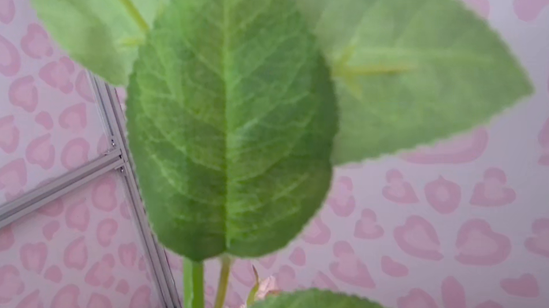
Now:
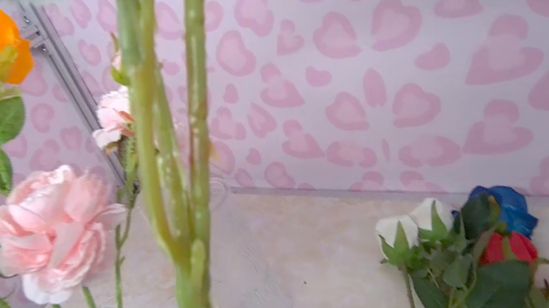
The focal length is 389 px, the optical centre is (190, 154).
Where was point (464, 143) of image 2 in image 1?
out of view
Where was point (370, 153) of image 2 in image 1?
out of view
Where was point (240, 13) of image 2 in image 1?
hidden
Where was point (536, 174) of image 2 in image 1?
out of view
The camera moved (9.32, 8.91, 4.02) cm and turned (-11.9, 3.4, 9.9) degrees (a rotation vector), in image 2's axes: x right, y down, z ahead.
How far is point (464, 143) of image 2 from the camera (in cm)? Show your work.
Match in image 1: out of view, so can't triangulate
Estimated depth ≈ 51.0 cm
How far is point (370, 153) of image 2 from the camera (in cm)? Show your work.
Match in image 1: out of view, so can't triangulate
Estimated depth ≈ 59.2 cm
